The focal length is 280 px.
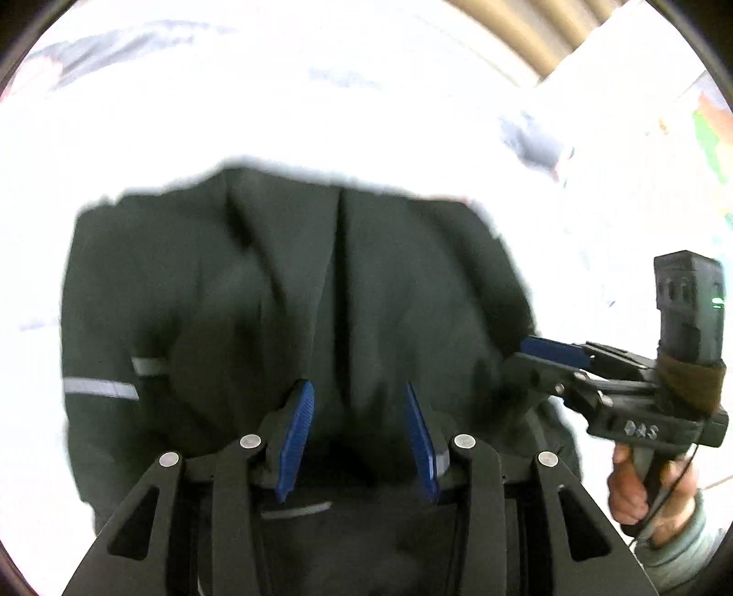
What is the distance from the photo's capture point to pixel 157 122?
0.747 ft

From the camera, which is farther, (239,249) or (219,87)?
(219,87)

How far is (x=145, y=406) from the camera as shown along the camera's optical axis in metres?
0.13

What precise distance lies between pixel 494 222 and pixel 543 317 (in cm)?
19.2

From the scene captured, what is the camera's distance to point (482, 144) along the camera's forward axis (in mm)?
598

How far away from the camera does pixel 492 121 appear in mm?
647

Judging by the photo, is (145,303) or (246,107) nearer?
(145,303)

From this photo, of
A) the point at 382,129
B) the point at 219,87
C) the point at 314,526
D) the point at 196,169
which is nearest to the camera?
the point at 314,526

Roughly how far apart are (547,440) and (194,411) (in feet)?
1.27

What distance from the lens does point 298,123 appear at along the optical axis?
341mm

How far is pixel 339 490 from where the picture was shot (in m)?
0.17

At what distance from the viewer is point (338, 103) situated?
16.36 inches

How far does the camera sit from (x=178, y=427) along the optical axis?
0.462 ft

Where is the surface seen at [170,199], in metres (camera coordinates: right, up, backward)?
(-0.161, 0.096, -0.189)

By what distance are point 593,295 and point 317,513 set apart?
808 mm

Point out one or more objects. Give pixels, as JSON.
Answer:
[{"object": "dark jacket", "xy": [293, 294]}]

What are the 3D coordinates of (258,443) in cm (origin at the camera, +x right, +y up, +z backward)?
(-3.1, -3.9, -7.6)
